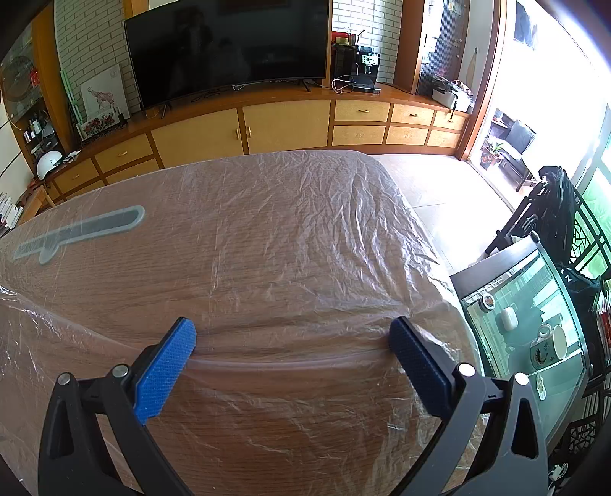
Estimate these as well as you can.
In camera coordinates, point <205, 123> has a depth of 115 cm.
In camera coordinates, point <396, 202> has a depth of 17 cm.
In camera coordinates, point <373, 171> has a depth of 19 cm.
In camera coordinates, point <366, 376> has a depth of 10 cm.
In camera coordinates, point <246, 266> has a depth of 14 cm.
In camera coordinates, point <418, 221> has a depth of 16 cm.
